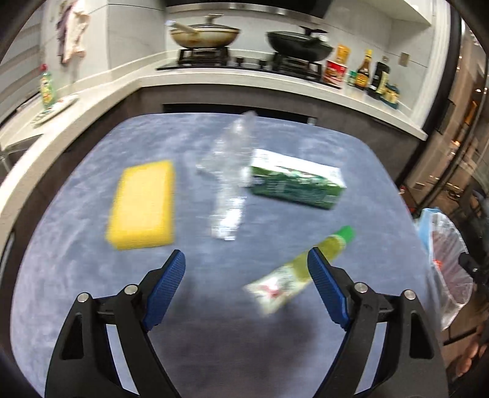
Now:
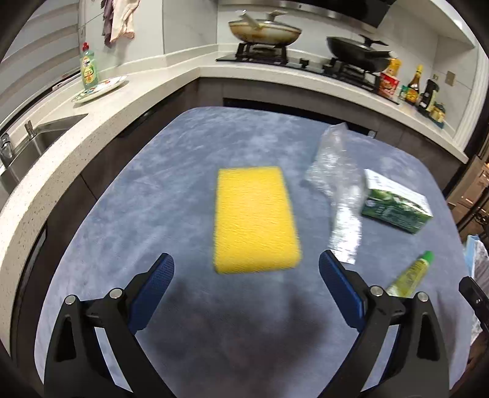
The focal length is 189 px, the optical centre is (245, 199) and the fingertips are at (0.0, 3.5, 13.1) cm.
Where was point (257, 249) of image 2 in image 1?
[137, 229]
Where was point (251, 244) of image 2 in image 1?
[134, 225]
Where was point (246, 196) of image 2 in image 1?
[138, 187]
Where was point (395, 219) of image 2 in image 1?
[295, 195]
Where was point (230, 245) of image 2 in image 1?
[119, 227]
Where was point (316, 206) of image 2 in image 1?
[207, 191]
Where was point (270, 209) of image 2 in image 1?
[151, 195]
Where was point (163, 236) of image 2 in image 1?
[86, 226]
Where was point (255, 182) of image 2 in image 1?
[147, 175]
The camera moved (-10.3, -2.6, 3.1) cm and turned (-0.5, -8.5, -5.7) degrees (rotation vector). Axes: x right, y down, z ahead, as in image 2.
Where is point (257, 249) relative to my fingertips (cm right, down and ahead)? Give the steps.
Same point in image 1: (137, 229)
Lens distortion: too large to triangulate
Estimated depth ≈ 16.0 cm
Right of the camera ≈ 1.1 cm
Down from the camera ≈ 4.4 cm
Offset = (right, down, depth) - fingertips = (1.1, 4.4, 16.0) - (0.0, 3.5, 13.1) = (1.1, 0.9, 2.9) cm
Would closing now pinch that exact spot? no
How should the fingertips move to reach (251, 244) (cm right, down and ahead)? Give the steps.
Same point in image 1: (134, 225)
Lens distortion: too large to triangulate
Estimated depth ≈ 16.2 cm
Right of the camera ≈ 0.6 cm
Down from the camera ≈ 4.0 cm
Offset = (right, down, depth) - fingertips = (0.6, 4.0, 16.2) - (0.0, 3.5, 13.1) = (0.6, 0.5, 3.1) cm
Would closing now pinch that exact spot? no
